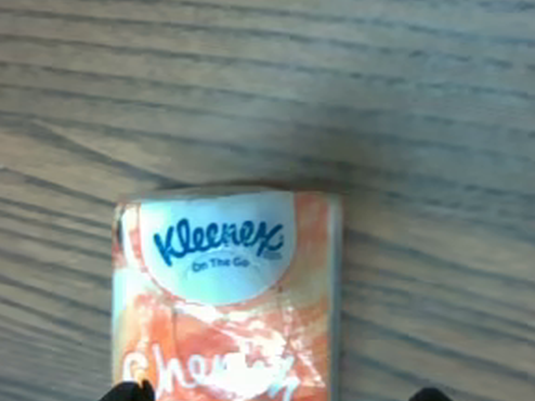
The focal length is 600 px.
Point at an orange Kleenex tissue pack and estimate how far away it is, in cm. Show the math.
Location: (225, 253)
Edge pixels: (113, 348), (334, 353)
Span in pixels = sqrt((334 - 113)^2 + (353 - 348)^2) = 221 px
Actual span ≈ 5.1 cm
Depth = focal length * actual span / span in pixels = 600 * 5.1 / 221 = 13.8 cm
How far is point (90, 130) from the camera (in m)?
0.165
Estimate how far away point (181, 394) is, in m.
0.137
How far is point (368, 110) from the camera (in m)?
0.158
